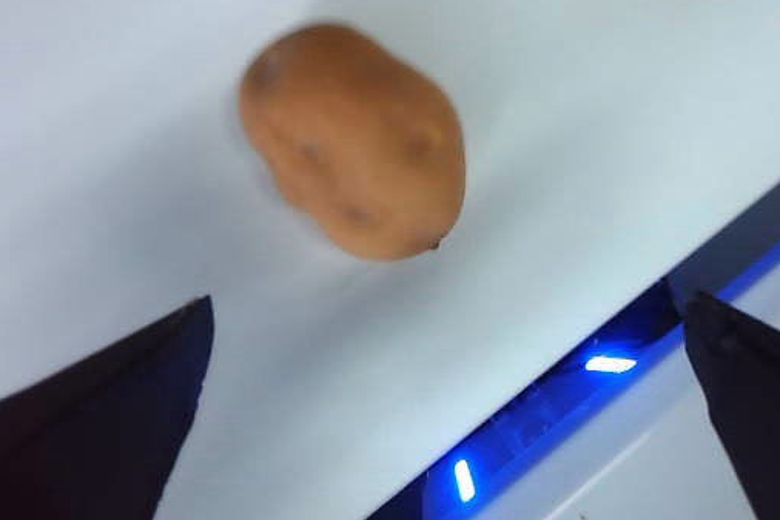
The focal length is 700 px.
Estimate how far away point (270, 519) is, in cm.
26.0
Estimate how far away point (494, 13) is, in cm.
30.0
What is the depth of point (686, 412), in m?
0.28
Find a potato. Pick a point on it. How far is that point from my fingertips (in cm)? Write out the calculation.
Where the fingertips would meet: pixel (452, 318), depth ≈ 13.3 cm
Potato: pixel (356, 133), depth ≈ 21.7 cm
Ahead = object depth − fingertip depth = 21.7 − 13.3 = 8.4 cm
Right of the fingertips ≈ -3.0 cm
Down from the fingertips ≈ -4.0 cm
Distance = √(ahead² + right² + down²) = √(8.4² + (-3.0)² + (-4.0)²) = 9.8 cm
